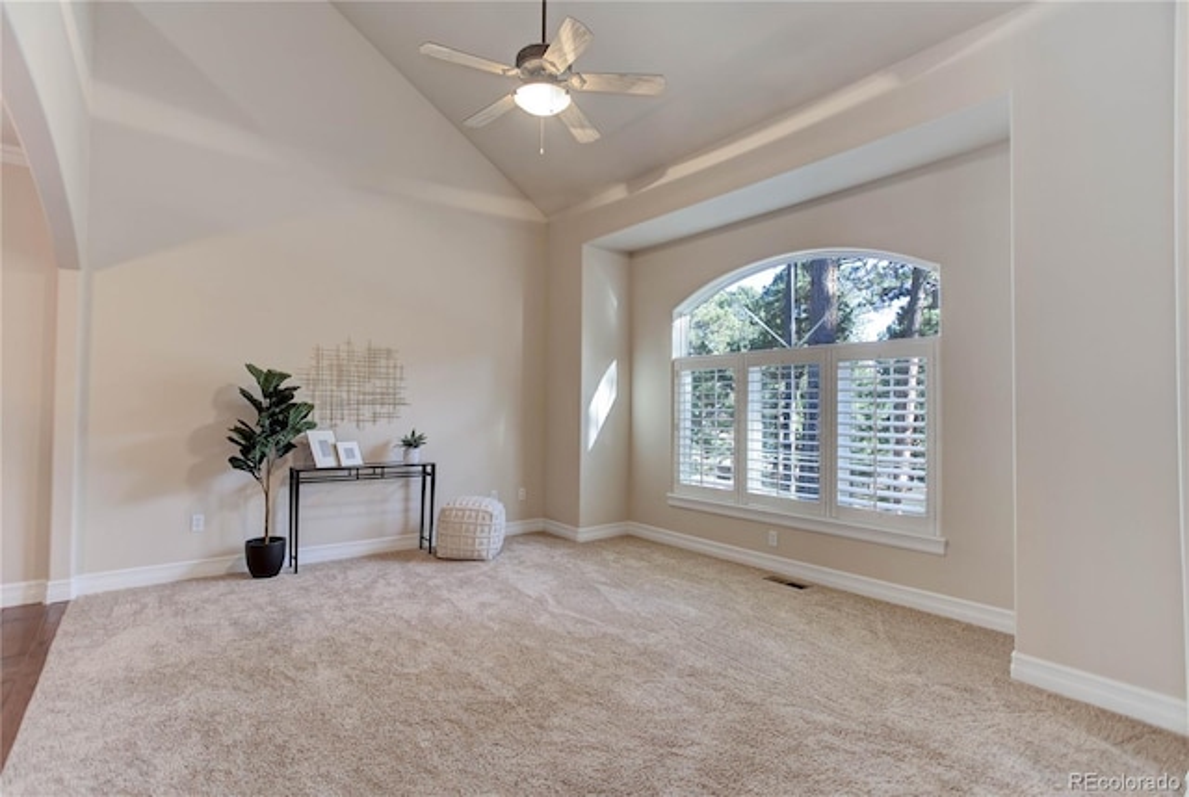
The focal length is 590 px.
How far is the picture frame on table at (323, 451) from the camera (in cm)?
484.4
